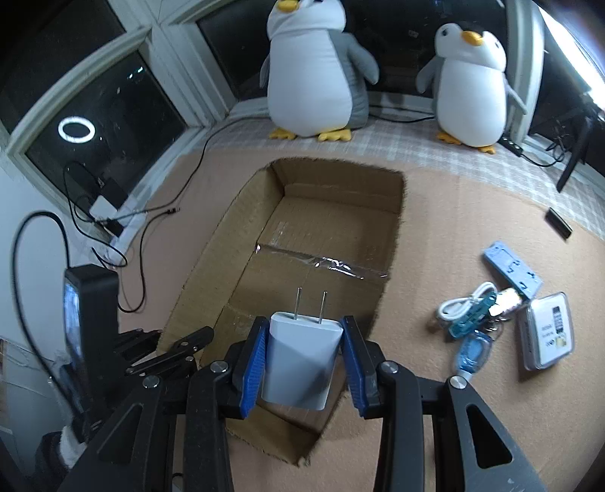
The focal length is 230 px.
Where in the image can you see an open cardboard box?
(393, 242)

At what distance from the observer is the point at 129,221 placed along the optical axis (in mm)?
376

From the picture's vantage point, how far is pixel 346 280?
0.23 metres

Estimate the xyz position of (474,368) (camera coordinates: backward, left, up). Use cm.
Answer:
(-15.2, -15.4, -9.5)

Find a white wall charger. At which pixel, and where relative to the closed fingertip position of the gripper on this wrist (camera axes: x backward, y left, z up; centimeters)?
[302,356], offset (2.2, 0.2, -0.9)

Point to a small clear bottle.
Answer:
(472, 354)

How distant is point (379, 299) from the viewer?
0.21 m

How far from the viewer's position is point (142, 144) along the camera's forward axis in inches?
16.73

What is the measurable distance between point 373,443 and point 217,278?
0.23 metres

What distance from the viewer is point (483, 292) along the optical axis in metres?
0.18

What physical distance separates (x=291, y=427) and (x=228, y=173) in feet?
1.29

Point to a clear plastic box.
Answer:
(548,334)

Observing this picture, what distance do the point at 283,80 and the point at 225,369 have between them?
0.40 metres

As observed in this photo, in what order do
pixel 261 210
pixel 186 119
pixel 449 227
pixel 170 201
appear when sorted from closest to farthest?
pixel 449 227
pixel 261 210
pixel 170 201
pixel 186 119

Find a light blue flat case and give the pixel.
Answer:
(512,271)

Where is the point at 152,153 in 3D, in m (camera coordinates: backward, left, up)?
(-0.463, 0.389, 0.281)

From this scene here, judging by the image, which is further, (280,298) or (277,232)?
(277,232)

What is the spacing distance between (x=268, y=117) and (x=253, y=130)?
0.05m

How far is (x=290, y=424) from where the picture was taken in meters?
0.18

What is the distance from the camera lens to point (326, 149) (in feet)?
1.13

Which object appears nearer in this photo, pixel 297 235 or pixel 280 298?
pixel 280 298

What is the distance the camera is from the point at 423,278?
0.699ft
